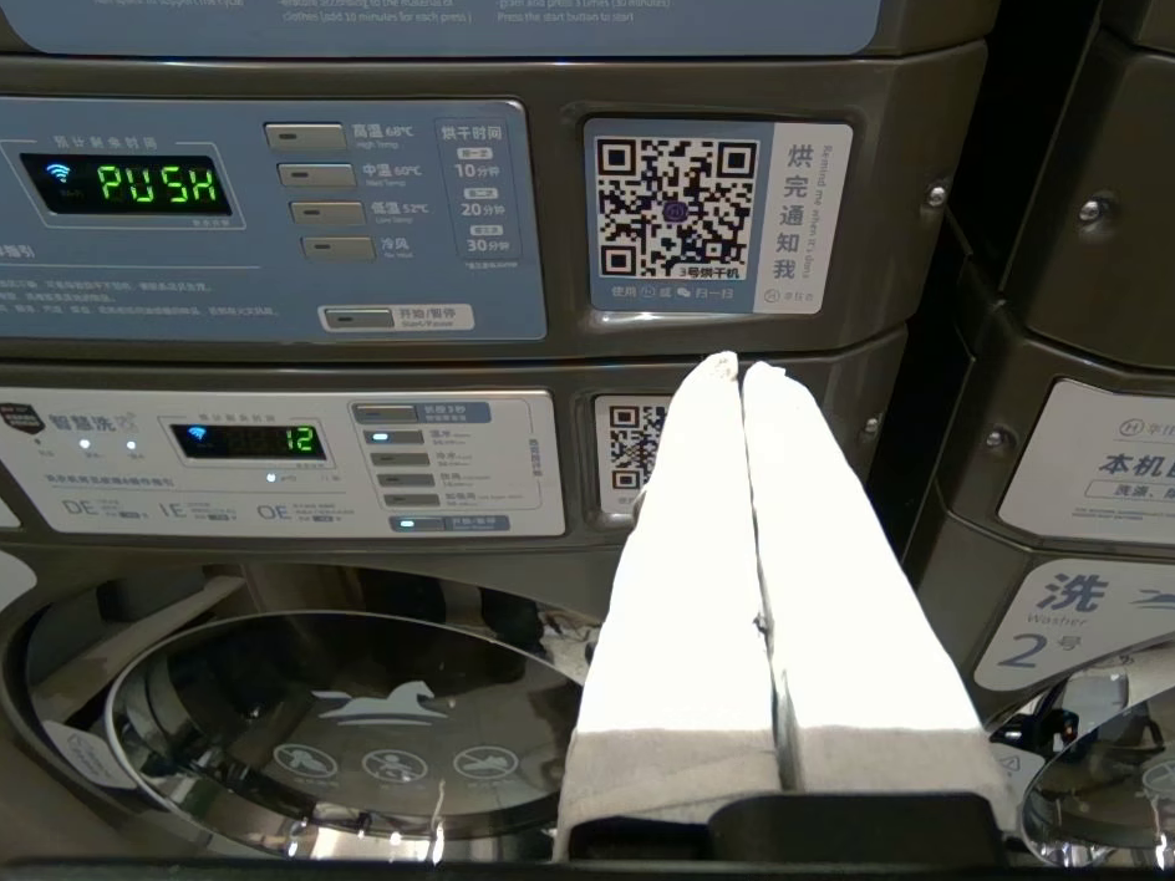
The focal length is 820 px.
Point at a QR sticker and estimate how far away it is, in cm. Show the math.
Position in the image: (672, 182)
Edge pixels: (598, 206), (754, 210)
Size in pixels = √((754 - 598)² + (210 - 206)²) = 156 px
True size ≈ 6.1 cm
Depth = focal length · true size / size in pixels = 820 · 6.1 / 156 = 32.1 cm
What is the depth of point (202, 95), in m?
0.281
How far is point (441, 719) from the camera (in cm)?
63.8
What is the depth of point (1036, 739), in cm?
63.3
